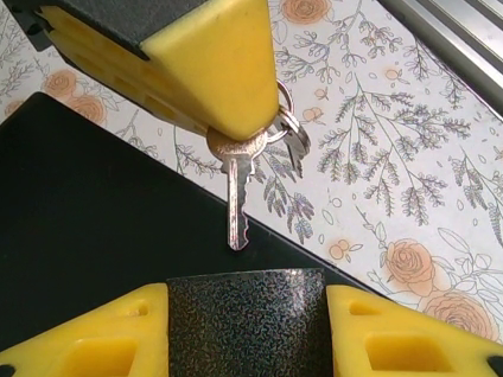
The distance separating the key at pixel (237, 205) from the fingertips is 22 millimeters.
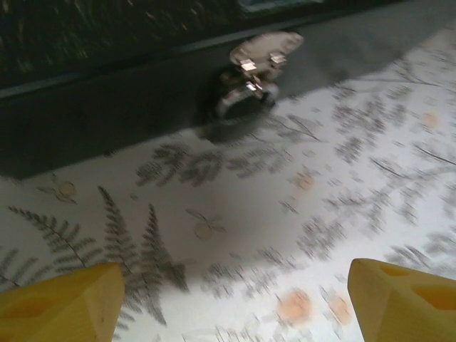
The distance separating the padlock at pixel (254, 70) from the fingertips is 69 millimeters.
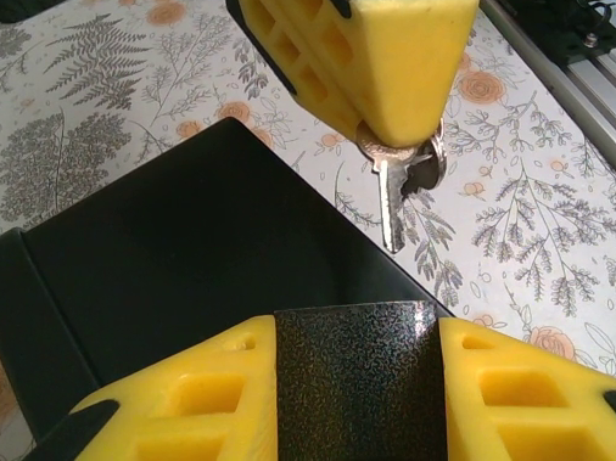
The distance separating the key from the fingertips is 33 millimeters.
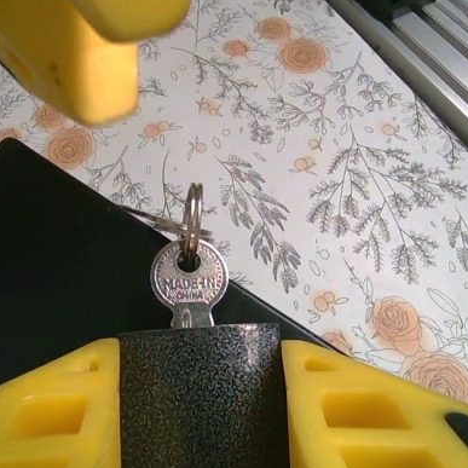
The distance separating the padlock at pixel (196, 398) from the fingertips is 12 millimeters.
